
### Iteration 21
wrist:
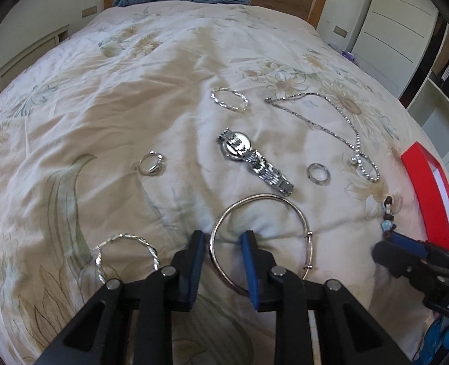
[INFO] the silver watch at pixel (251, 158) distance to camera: 0.136 meters

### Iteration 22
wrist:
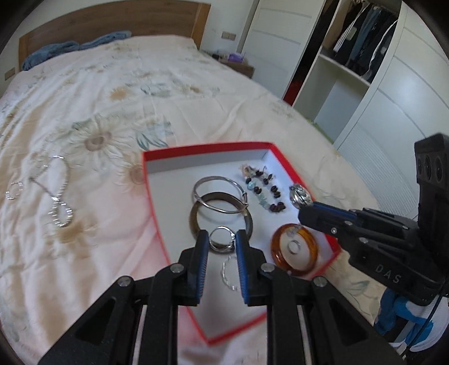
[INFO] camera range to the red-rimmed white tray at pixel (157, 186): 0.204 meters
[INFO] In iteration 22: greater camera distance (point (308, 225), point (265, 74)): Point (265, 74)

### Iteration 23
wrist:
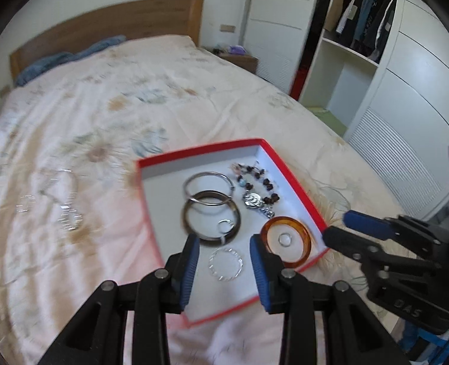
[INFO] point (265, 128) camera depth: 0.361 meters
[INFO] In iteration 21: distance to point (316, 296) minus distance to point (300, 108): -0.126 meters

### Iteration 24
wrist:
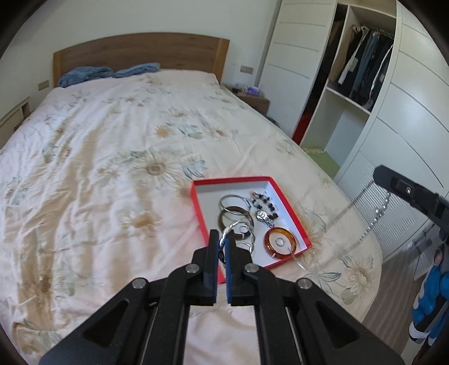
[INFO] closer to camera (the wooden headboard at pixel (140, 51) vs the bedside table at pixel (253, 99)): The wooden headboard
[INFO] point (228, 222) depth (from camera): 0.345 meters
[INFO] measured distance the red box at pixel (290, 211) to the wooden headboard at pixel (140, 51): 1.783 meters
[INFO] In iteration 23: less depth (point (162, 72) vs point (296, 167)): Point (296, 167)
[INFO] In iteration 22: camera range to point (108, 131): 0.242 meters
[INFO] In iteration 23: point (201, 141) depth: 0.314 meters
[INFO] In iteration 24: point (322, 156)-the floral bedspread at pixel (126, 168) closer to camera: The floral bedspread at pixel (126, 168)
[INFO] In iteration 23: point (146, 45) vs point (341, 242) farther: Point (146, 45)
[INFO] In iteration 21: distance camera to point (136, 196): 0.107 meters
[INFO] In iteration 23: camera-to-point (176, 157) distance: 0.249 meters
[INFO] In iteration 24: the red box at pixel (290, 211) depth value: 0.372 meters
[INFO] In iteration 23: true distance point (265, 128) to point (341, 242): 0.293 meters
